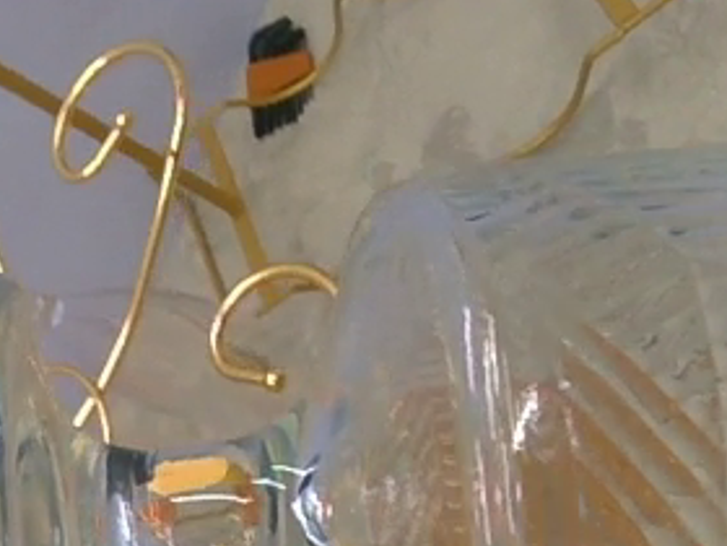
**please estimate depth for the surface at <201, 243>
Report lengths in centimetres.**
77.2 centimetres

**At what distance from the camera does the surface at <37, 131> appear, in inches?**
27.5 inches

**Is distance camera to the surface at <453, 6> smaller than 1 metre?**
yes

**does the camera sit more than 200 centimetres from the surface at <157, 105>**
no

